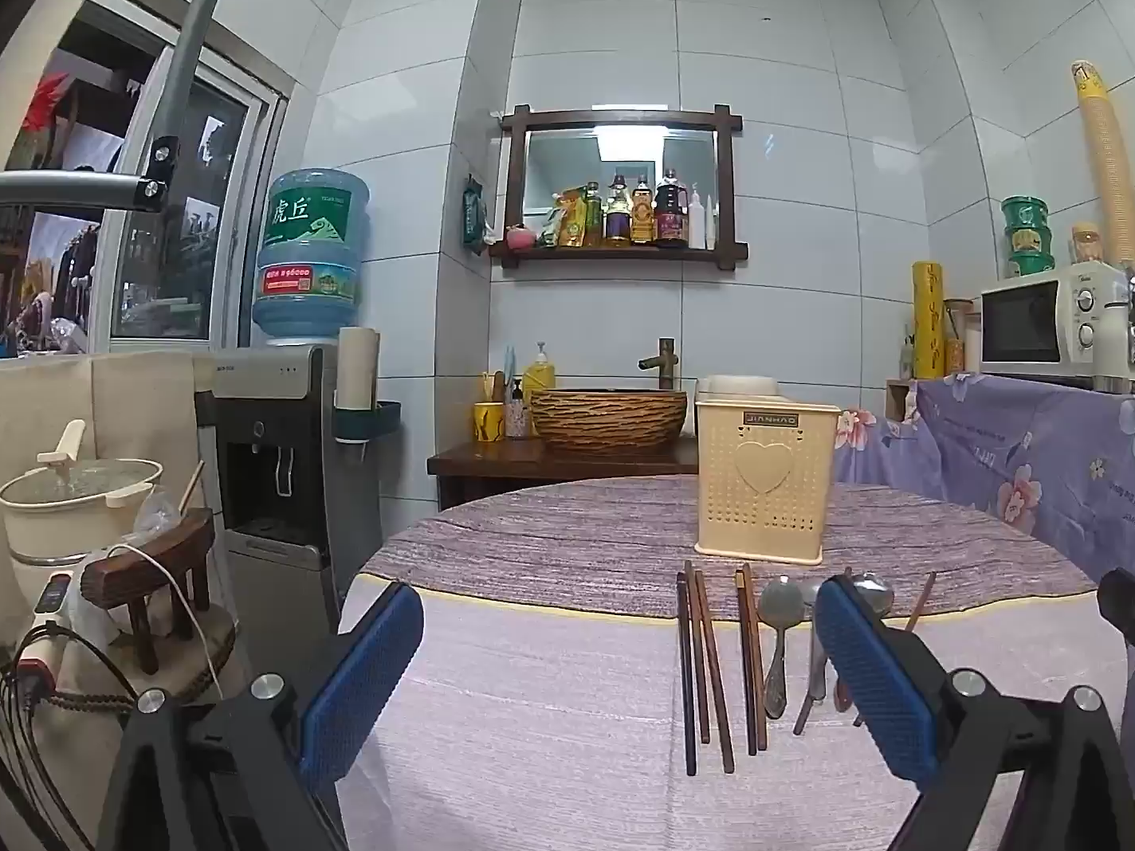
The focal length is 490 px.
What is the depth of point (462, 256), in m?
1.190
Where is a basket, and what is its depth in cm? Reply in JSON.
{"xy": [766, 455], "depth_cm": 45.4}
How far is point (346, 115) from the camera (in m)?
0.998
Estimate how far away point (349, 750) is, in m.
0.063
